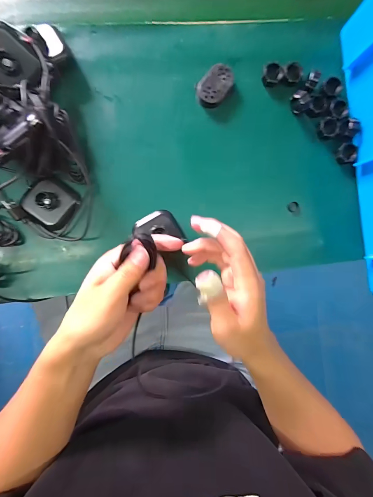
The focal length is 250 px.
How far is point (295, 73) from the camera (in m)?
0.332
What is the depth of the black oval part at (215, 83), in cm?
32.6
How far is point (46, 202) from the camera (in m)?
0.299
